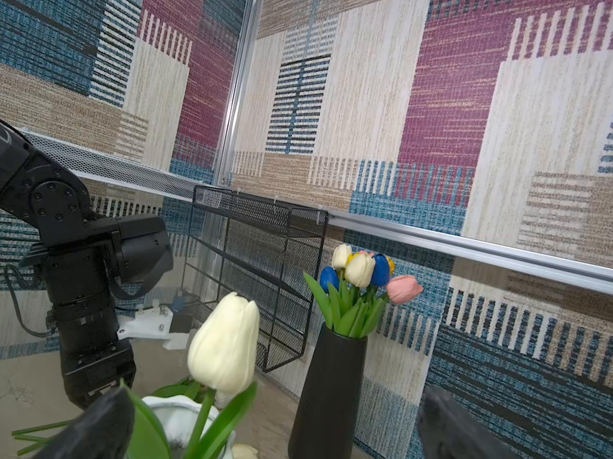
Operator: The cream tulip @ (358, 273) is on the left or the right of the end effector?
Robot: Right.
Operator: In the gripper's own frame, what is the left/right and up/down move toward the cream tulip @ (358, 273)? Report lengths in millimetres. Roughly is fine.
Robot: Right 117mm, down 150mm.
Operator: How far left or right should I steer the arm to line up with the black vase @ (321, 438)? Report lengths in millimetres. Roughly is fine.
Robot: Right 73mm.
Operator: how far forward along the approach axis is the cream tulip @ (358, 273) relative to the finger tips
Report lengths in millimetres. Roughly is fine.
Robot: 292mm.
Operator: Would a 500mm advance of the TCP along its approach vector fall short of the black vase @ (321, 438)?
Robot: No.
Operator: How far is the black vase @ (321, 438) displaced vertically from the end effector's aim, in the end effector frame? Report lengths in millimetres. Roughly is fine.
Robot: Down 377mm.
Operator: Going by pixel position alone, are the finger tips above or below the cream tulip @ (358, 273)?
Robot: Below.
